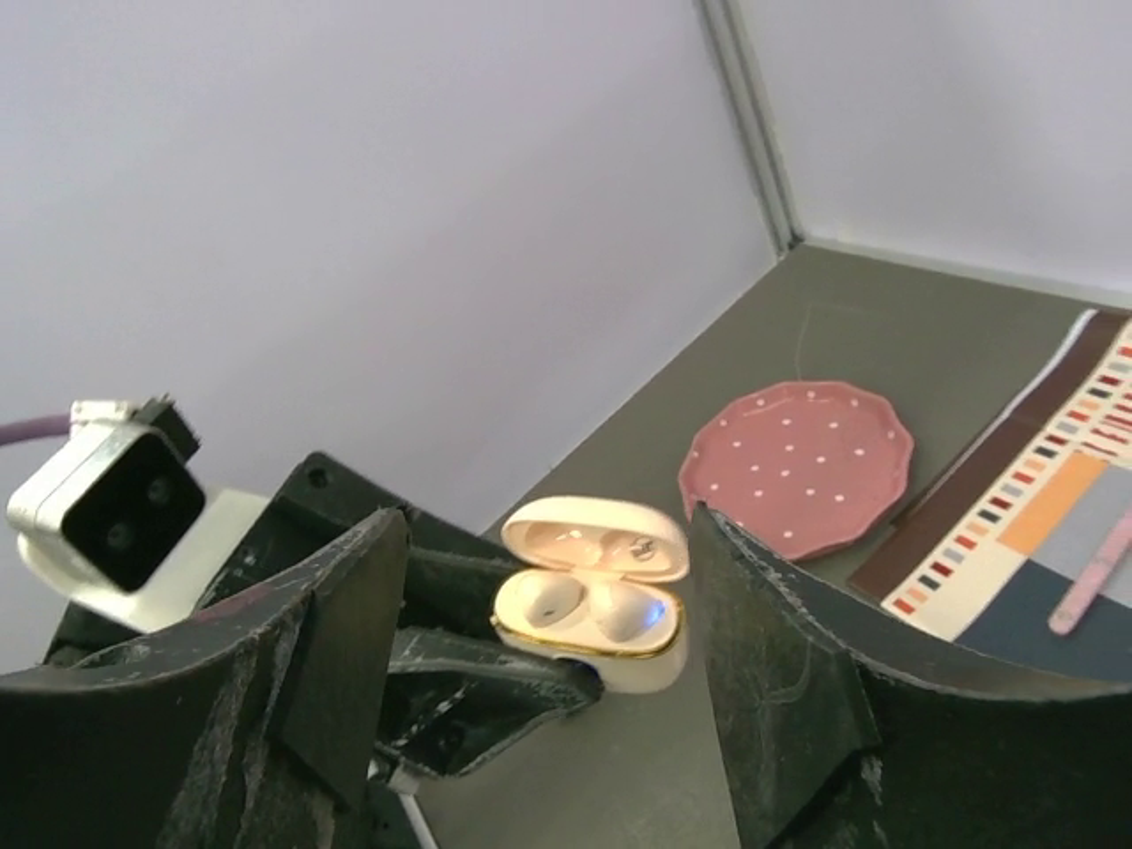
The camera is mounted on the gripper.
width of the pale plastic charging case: 1.9 in
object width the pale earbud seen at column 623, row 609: 0.7 in
